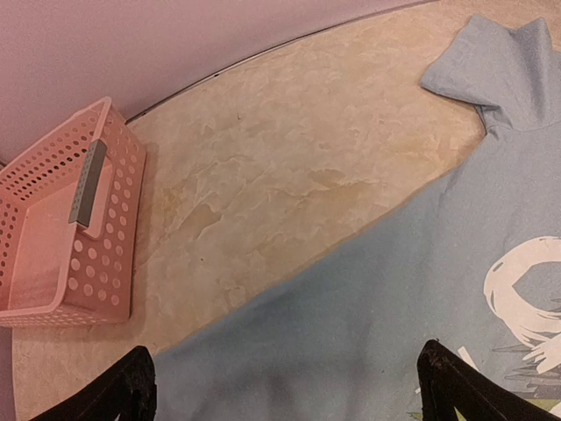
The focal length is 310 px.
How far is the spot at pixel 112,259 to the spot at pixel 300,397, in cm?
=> About 18.1 centimetres
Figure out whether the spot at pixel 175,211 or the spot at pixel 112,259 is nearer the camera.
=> The spot at pixel 112,259
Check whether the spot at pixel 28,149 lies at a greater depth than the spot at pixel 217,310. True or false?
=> True
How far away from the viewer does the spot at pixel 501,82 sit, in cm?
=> About 22.4 centimetres
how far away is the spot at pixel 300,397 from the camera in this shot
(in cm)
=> About 17.1 centimetres
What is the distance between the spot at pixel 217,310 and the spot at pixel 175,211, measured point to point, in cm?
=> About 10.4 centimetres
